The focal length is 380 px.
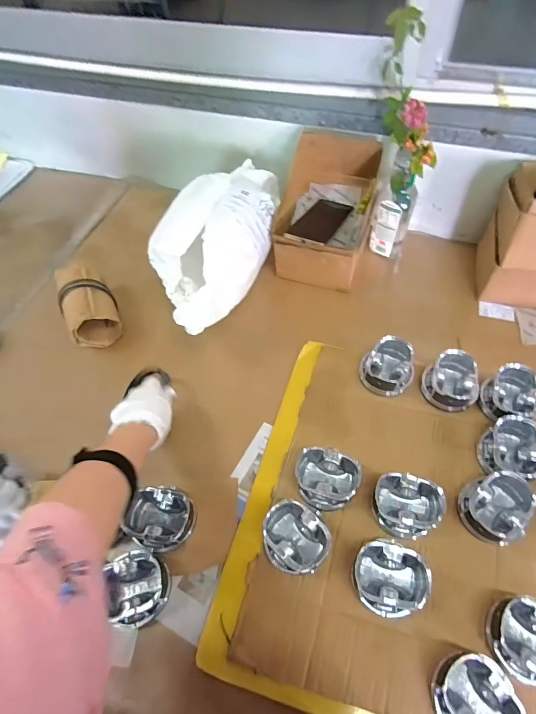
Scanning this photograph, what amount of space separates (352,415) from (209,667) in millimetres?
372

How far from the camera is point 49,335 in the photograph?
2.471 ft

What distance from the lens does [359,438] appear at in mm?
563

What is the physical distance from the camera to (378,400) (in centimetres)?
59.6

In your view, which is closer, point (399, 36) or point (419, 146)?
point (399, 36)

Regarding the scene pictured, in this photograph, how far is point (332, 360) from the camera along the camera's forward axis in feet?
2.091

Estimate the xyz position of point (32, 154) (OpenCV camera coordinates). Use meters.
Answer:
(-0.626, -0.535, 1.132)

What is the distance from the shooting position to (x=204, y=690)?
405 millimetres

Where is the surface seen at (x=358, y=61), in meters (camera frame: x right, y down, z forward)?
(0.140, -0.440, 0.612)

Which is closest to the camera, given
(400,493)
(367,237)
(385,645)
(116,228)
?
(385,645)

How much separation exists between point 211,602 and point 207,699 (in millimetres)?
96

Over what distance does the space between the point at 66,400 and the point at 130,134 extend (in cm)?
62.7

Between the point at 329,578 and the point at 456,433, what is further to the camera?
the point at 456,433

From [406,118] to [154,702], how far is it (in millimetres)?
801

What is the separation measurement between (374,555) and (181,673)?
0.863 ft

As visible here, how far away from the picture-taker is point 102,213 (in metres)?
0.896

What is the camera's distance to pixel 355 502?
1.664 feet

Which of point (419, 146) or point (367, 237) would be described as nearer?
point (419, 146)

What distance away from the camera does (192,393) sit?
643 millimetres

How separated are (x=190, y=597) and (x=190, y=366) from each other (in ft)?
1.140

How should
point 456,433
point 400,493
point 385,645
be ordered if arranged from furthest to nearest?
point 456,433 → point 400,493 → point 385,645

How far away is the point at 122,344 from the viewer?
0.705m

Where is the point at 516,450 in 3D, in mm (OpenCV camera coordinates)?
(356, 135, 511)
